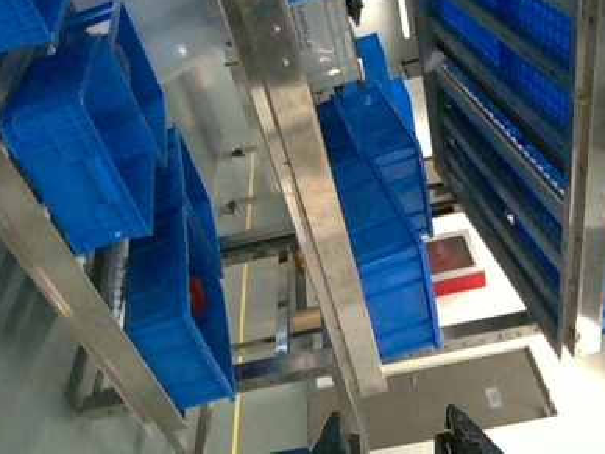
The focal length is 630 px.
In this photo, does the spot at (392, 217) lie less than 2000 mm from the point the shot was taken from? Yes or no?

Yes.

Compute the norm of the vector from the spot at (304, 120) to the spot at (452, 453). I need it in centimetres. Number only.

102.2

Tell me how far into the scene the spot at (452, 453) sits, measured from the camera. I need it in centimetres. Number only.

9.5

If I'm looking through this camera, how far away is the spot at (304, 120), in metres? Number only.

1.094

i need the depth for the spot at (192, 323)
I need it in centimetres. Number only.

146.5

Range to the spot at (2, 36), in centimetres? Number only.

111.3

